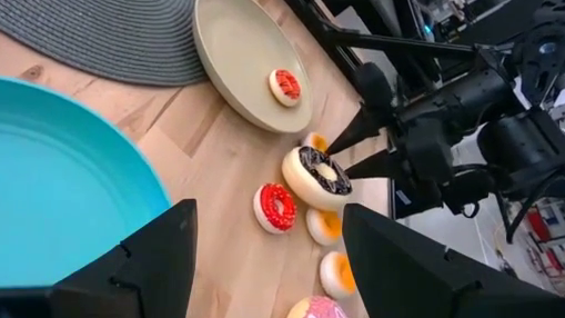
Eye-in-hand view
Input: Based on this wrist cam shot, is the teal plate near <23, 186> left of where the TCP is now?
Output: yes
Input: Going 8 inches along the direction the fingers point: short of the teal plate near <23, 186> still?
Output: no
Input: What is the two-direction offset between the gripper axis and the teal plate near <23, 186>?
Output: 5.4 inches left, 1.2 inches down
